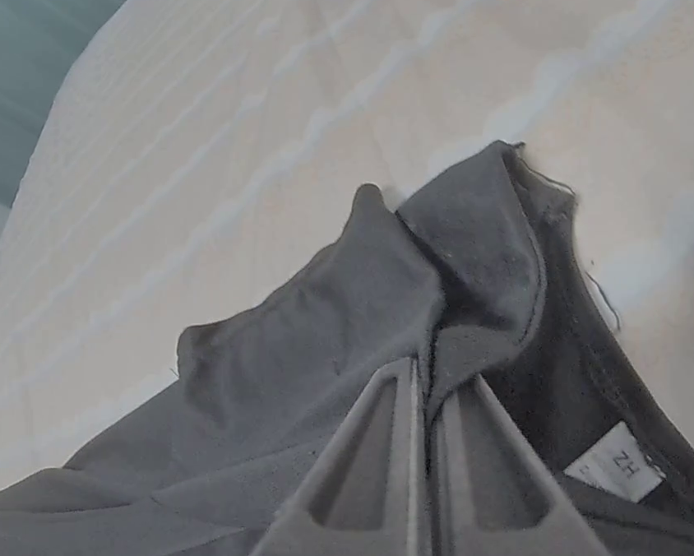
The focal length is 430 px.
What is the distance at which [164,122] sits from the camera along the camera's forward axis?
0.381m

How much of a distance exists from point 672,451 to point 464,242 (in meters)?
0.086

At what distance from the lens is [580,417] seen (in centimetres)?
10.9

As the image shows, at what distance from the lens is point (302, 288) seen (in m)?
0.178

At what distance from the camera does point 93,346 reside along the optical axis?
1.093ft

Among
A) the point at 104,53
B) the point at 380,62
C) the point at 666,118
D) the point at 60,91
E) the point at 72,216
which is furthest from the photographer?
the point at 60,91

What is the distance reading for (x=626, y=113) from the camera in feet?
0.395

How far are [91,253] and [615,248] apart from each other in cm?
43.1

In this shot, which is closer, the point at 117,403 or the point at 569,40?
the point at 569,40

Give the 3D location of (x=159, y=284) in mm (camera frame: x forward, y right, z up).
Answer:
(288, -126, -9)

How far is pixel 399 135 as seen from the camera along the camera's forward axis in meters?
0.186

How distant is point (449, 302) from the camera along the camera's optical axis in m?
0.131

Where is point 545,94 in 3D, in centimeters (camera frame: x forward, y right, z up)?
(14.2, 7.7, 6.8)

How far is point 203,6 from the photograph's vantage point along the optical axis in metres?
0.454

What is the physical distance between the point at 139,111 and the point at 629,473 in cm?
52.6

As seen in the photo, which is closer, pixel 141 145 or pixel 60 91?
pixel 141 145

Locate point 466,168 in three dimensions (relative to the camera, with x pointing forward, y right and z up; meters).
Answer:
(0.141, 0.041, 0.037)

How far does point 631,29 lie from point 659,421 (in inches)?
5.52

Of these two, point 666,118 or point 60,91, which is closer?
point 666,118

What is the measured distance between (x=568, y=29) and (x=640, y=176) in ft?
0.249

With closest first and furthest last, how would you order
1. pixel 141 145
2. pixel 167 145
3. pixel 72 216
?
1. pixel 167 145
2. pixel 141 145
3. pixel 72 216

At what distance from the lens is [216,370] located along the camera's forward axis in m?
0.197
